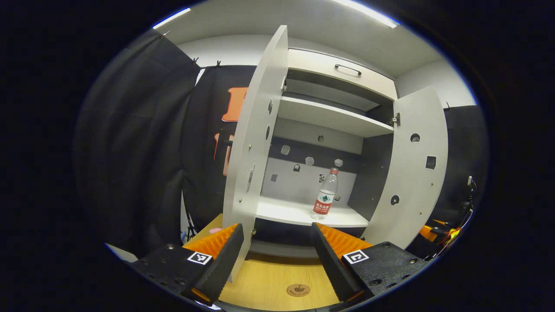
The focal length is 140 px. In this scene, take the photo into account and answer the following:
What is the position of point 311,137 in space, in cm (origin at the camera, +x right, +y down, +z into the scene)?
(17.8, -12.4, 69.2)

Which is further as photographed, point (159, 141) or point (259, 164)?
point (159, 141)

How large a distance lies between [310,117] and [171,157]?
2.714 feet

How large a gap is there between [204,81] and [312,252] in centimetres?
143.4

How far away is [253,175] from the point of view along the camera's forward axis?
0.271m

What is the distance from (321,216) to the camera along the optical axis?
1.481 ft

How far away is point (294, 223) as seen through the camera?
16.88 inches

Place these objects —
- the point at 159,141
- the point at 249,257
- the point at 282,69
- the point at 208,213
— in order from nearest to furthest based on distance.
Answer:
the point at 282,69
the point at 249,257
the point at 159,141
the point at 208,213

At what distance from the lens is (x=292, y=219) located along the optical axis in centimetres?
44.0

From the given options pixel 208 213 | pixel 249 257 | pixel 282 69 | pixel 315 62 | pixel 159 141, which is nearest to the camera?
pixel 282 69

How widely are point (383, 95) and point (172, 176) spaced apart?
3.968ft

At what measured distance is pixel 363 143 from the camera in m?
0.664

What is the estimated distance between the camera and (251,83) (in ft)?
0.559

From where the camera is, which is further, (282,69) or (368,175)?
(368,175)

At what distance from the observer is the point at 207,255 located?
0.069 m

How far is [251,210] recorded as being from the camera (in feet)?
1.061

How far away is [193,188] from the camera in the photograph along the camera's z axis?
2.561ft

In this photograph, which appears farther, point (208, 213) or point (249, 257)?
point (208, 213)

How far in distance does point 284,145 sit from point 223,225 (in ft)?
1.855

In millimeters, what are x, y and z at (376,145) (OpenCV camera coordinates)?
(475, -68, 533)

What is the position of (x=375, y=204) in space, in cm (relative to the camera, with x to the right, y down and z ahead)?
(40.6, 21.5, 43.5)

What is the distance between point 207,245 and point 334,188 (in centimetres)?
45.0

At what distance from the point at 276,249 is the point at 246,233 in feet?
0.877
